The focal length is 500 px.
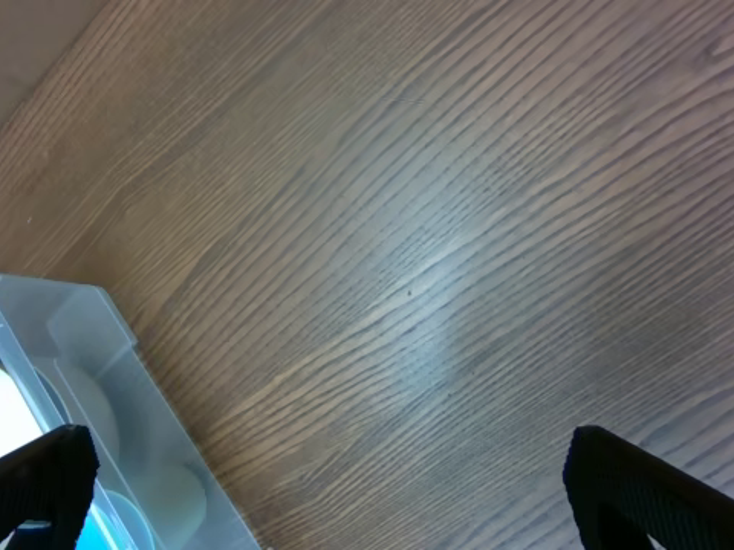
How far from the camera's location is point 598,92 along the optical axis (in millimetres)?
339

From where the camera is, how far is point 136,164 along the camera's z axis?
43.0cm

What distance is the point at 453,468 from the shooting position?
1.171ft

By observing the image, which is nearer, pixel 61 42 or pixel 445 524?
pixel 445 524

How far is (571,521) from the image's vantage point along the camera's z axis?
1.108ft

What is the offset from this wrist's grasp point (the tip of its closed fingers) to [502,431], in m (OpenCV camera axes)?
(0.101, 0.073, 0.255)

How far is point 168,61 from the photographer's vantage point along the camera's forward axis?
0.42 m

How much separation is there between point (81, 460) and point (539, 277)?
309 mm

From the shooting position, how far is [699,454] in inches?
12.64

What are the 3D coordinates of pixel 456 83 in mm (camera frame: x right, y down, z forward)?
(63, -138, 361)

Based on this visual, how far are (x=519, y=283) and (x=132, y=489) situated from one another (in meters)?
0.29

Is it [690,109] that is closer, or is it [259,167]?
[690,109]

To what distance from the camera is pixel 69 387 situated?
327 millimetres

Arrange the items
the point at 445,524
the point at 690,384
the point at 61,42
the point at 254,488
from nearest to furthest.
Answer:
the point at 690,384, the point at 445,524, the point at 254,488, the point at 61,42

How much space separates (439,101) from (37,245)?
398 mm

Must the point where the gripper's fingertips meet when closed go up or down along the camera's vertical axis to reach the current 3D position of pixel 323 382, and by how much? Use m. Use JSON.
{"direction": "down", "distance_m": 0.049}

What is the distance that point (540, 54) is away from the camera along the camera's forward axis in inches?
13.69

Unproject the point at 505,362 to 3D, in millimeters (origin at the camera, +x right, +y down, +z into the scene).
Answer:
(94, 60, 350)

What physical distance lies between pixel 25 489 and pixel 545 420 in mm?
328

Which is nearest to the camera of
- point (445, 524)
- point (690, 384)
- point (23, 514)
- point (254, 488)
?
point (23, 514)

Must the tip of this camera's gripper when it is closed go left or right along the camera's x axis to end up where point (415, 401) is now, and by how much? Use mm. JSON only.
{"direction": "right", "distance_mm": 43}

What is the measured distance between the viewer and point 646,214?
1.085ft

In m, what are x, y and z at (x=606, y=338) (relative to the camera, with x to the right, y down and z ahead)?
(0.154, 0.041, 0.335)

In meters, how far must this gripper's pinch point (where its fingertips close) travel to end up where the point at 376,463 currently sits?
0.30

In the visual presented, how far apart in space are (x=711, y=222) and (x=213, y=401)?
1.231 ft

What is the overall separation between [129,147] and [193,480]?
11.71 inches

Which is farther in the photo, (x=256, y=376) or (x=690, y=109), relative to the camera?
(x=256, y=376)
